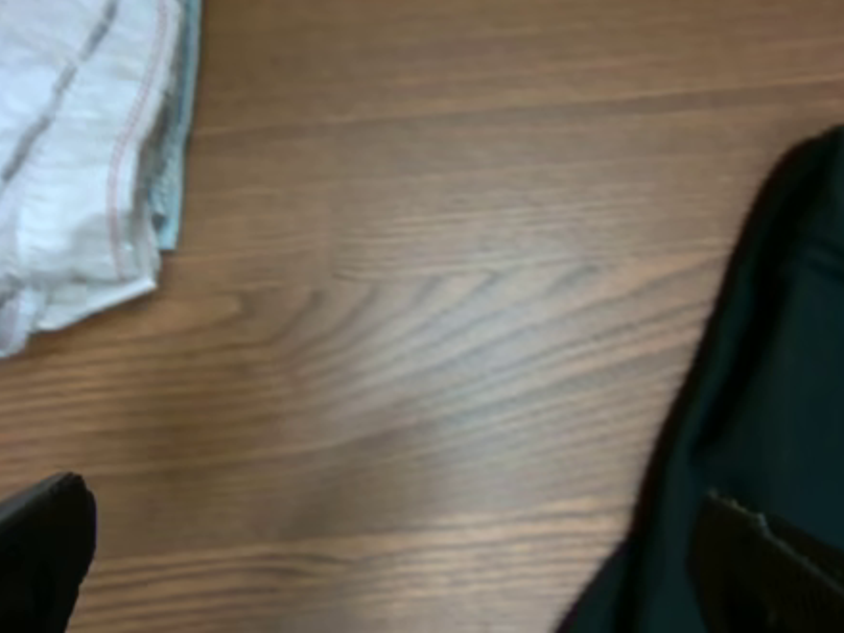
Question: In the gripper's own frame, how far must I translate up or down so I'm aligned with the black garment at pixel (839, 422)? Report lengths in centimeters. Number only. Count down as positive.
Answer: 13.0

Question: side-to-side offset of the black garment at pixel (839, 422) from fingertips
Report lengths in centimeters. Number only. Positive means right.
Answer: 22.9

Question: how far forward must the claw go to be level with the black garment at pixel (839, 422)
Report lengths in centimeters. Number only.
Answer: 18.6

